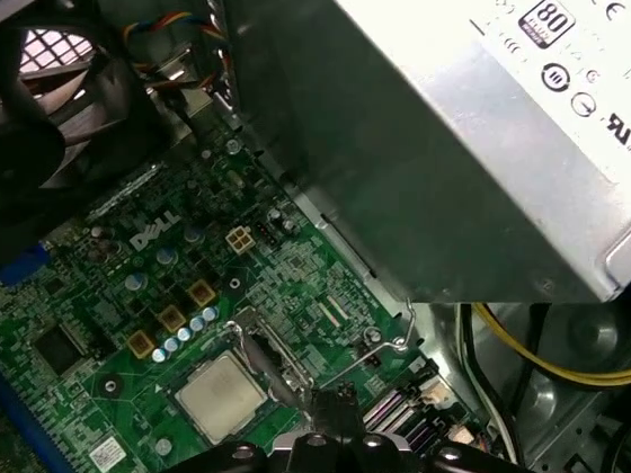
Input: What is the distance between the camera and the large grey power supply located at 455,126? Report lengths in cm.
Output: 9.2
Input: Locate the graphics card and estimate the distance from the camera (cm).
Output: not found
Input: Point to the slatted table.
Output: not in the image
